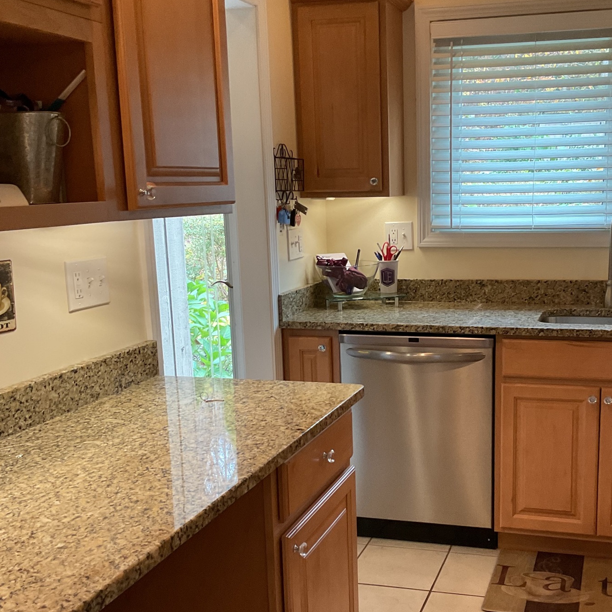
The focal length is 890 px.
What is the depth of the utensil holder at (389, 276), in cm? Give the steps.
Edge pixels: (388, 260), (388, 296)
Physical span ~ 15.0 cm
Span in pixels = 296 - 260 = 36 px
Depth = focal length * physical span / span in pixels = 890 * 15.0 / 36 = 370.8 cm
